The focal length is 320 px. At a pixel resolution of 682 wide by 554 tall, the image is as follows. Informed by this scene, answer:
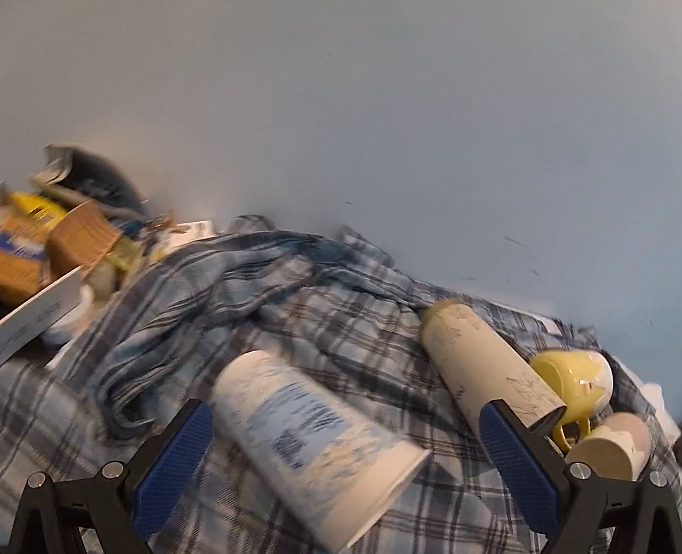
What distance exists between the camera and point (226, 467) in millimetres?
178

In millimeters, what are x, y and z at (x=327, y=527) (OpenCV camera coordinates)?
(-7, 122, 123)

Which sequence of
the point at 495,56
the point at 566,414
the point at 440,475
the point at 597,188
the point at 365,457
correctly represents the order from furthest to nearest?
the point at 597,188
the point at 495,56
the point at 566,414
the point at 440,475
the point at 365,457

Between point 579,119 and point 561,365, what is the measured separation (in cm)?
36.4

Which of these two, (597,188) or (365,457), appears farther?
(597,188)

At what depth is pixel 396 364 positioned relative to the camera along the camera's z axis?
0.982 ft

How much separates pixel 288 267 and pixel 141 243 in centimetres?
22.0

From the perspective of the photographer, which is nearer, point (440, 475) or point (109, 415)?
point (109, 415)

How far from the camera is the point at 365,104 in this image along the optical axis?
0.373m

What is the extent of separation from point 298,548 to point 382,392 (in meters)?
0.165

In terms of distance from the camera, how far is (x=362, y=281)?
1.385 feet

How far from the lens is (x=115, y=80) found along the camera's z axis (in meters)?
0.338

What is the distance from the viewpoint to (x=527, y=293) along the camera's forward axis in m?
0.499

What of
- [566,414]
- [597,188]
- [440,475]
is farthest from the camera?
[597,188]

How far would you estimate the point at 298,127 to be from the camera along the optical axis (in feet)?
1.290

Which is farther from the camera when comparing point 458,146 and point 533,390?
point 458,146

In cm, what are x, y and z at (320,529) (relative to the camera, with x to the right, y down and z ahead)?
(-1.1, 12.6, 12.5)

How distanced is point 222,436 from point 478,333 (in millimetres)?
241

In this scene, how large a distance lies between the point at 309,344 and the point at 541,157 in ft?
1.352

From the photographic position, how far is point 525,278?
1.587 feet

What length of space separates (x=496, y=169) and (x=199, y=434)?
458 mm

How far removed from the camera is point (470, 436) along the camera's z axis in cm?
25.3

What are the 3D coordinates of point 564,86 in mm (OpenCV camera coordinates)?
(315, -286, 317)
